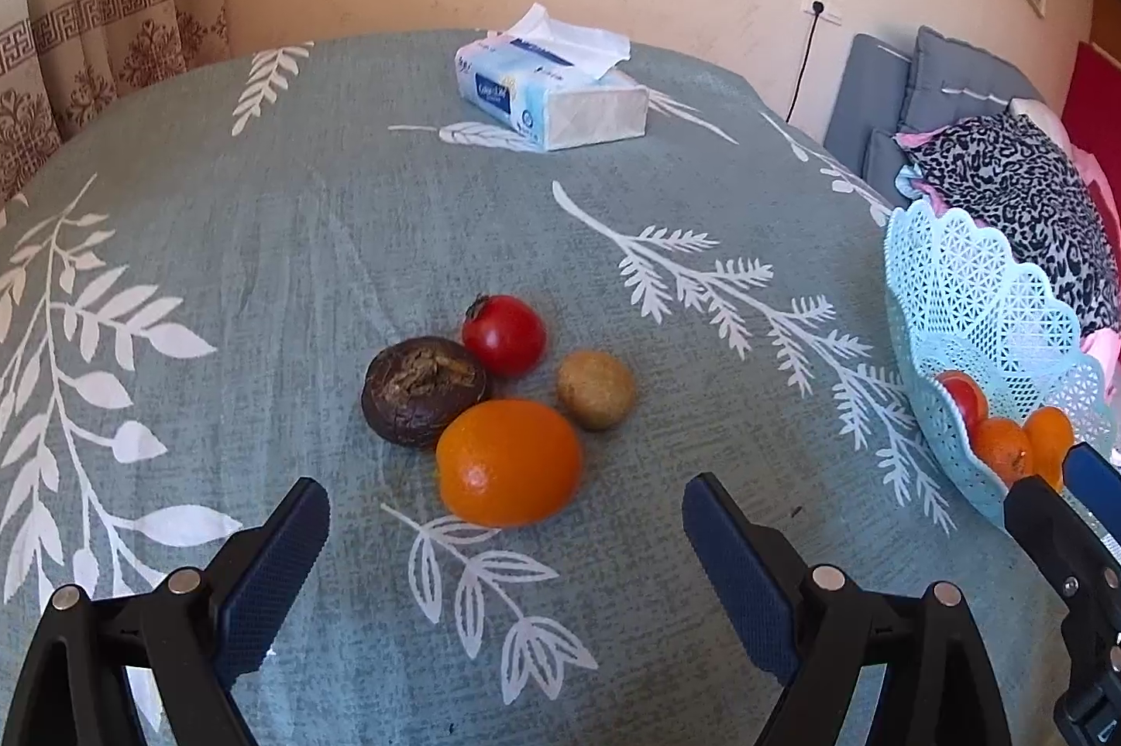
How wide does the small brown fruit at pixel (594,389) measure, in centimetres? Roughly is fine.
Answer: 3 centimetres
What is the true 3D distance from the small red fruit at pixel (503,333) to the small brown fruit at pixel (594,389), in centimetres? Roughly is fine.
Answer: They're about 4 centimetres apart.
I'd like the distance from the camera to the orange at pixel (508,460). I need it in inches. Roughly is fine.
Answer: The orange at pixel (508,460) sits about 5 inches away.
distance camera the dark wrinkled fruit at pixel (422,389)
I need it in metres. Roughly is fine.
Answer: Looks like 0.14 metres.
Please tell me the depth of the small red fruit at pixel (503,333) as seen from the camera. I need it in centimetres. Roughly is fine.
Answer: About 16 centimetres.
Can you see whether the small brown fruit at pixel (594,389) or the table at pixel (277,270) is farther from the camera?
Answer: the table
